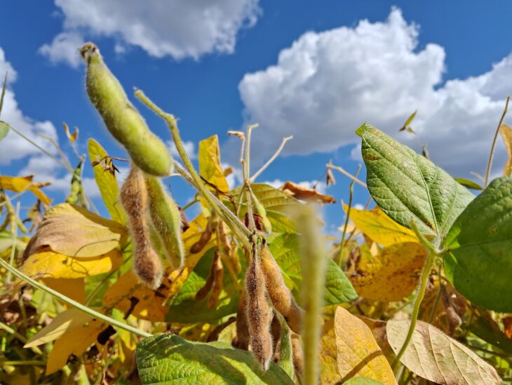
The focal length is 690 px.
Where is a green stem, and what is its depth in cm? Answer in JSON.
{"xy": [193, 172], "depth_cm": 24.7}
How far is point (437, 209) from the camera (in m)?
0.300
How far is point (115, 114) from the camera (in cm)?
22.2
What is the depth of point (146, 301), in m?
0.393
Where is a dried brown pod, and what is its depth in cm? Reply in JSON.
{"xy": [258, 310], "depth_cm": 24.4}
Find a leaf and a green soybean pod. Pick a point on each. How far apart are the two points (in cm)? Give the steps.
Leaf: at (200, 364), depth ~ 25.0 cm
Green soybean pod: at (123, 116), depth ~ 22.2 cm
Difference in the image plane ~ 9.0 cm
Depth difference = 25.0 - 22.2 = 2.8 cm
Total distance = sqrt(difference in the image plane**2 + depth difference**2) = sqrt(9.0**2 + 2.8**2) = 9.4 cm
